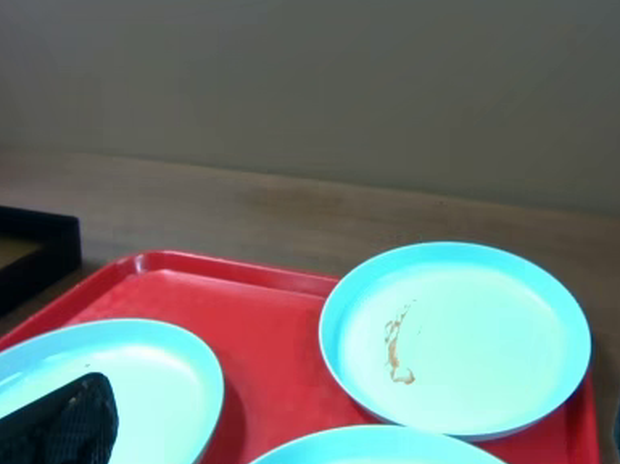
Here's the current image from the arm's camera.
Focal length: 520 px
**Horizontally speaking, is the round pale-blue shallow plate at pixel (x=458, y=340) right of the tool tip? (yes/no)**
Yes

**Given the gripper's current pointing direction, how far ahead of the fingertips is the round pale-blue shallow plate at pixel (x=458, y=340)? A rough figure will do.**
Approximately 241 millimeters.

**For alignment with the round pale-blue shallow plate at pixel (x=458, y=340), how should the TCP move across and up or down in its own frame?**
67 millimeters right, 178 millimeters down.

